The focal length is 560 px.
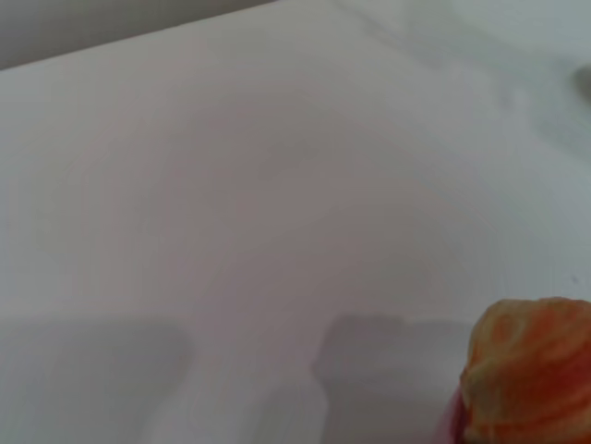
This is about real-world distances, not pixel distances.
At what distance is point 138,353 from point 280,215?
0.10m

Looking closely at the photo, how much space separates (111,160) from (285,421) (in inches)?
5.95

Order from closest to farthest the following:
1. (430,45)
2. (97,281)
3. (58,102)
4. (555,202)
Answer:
(97,281) → (58,102) → (555,202) → (430,45)

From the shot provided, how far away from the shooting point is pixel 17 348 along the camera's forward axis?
0.22 meters

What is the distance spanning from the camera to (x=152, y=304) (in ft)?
0.81

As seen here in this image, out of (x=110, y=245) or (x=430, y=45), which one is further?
(x=430, y=45)

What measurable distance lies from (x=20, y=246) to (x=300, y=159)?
5.90 inches

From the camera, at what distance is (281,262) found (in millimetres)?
277

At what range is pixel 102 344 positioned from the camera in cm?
23.1

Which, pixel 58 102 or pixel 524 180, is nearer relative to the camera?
pixel 58 102

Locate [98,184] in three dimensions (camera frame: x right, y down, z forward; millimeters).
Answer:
(-92, -19, 273)

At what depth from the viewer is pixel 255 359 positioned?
24.6cm

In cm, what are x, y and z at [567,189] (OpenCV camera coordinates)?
(17.9, -2.3, 36.6)

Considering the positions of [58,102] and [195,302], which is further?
[58,102]

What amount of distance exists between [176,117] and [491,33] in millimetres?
276

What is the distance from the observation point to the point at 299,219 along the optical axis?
11.60 inches

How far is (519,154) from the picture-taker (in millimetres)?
374

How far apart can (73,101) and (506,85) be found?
0.30 metres

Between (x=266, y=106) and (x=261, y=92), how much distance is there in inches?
0.45

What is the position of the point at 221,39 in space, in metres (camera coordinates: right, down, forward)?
(-0.043, -0.117, 0.357)

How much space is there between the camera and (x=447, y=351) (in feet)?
0.90

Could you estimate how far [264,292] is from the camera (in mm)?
265

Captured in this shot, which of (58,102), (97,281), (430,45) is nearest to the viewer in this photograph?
(97,281)
